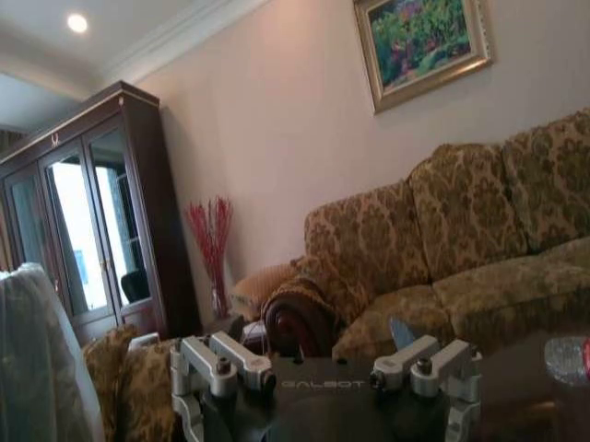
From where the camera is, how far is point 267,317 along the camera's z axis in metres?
1.552

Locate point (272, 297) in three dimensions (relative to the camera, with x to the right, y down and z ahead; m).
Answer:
(-0.130, 0.280, 1.555)

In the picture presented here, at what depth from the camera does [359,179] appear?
2.309m

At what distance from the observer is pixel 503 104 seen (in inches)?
79.76

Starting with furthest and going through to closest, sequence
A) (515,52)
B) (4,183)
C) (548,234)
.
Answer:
(4,183), (515,52), (548,234)

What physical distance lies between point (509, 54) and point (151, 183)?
2763mm

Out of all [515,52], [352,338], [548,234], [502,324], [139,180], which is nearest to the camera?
[502,324]

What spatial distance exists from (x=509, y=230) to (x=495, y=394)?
4.705ft

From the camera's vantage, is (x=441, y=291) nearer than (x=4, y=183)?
Yes

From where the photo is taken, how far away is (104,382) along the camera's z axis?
3.413ft

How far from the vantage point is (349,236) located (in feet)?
6.580

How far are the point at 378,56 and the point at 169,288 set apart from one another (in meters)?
2.144

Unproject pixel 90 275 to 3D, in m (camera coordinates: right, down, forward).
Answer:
(-1.760, 0.319, 2.533)

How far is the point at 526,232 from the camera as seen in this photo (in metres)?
1.678

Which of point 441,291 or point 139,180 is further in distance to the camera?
point 139,180

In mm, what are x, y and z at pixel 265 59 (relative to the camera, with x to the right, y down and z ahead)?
(-272, -1049, 2507)

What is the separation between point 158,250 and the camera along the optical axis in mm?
2416

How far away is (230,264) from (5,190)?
7.024ft

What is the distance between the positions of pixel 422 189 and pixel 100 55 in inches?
118.22

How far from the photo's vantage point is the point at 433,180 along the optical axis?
1.902m

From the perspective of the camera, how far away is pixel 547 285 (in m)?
1.183

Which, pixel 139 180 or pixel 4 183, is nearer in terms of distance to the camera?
pixel 139 180

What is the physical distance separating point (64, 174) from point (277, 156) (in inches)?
73.76
